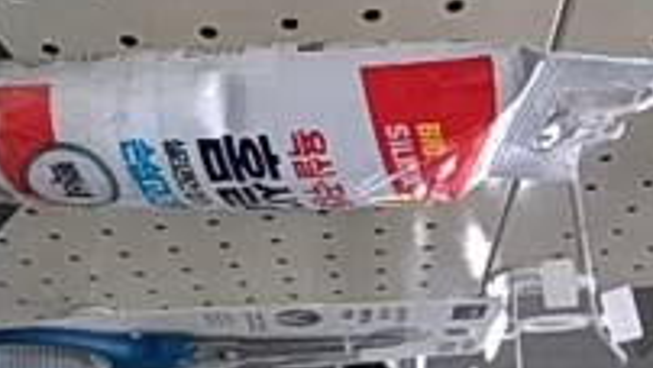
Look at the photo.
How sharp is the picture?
Rather blurry and low in detail.
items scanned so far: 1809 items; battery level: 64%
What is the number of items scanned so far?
So far, 1809 items have been scanned.
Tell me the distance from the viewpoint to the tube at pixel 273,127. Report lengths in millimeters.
approximately 106 mm
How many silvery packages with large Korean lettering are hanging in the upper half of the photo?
There is one.
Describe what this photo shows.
A shiny, plastic-wrapped package with red patches and Korean text is on display in front of a pegboard with rows of dark holes. Below it is another packaged item with a blue part, along with white display hooks and tags.
